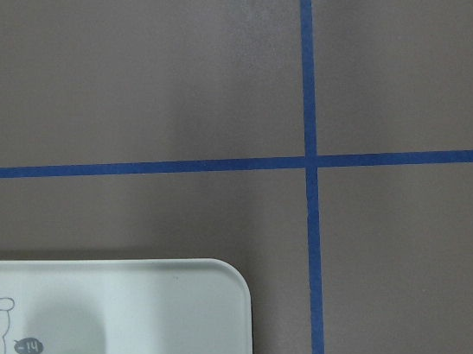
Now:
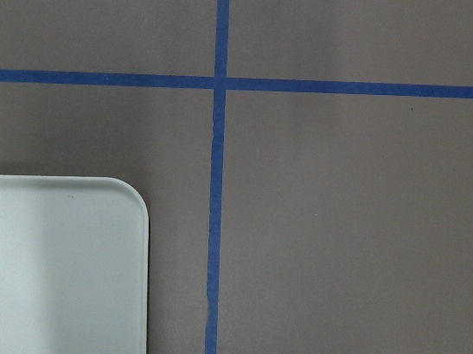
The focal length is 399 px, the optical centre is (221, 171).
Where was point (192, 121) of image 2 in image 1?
[286, 199]
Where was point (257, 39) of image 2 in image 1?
[344, 117]
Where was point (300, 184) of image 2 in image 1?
[403, 258]
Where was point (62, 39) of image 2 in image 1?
[164, 133]
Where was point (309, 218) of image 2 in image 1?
[416, 294]
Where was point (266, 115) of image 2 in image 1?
[360, 189]
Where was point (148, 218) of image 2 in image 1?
[250, 297]
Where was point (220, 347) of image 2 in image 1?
out of view
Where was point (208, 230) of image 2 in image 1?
[310, 309]
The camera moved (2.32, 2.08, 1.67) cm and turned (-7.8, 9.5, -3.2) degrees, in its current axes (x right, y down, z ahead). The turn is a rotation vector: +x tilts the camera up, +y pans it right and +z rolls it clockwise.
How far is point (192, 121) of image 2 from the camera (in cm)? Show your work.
Match in image 1: (286, 199)
Lens distortion: small
Without the rotation = (286, 199) rotated by (7.8, -9.5, 3.2) degrees = (219, 146)
Shift in x = 219 - 192 = 27 px
Pixels from centre = 219 - 221 = -2 px
Depth = (focal length * move right - pixels from centre * move ahead) / shift = (399 * 2.32 - (-2) * 1.67) / 27 = (925.68 - (-3.34)) / 27 = 929.02 / 27 = 34.4 cm
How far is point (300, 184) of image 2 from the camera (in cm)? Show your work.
Match in image 1: (403, 258)
Lens distortion: small
Without the rotation = (403, 258) rotated by (7.8, -9.5, 3.2) degrees = (322, 206)
Shift in x = 322 - 300 = 22 px
Pixels from centre = 322 - 221 = 101 px
Depth = (focal length * move right - pixels from centre * move ahead) / shift = (399 * 2.32 - 101 * 1.67) / 22 = (925.68 - 168.67) / 22 = 757.01 / 22 = 34.4 cm
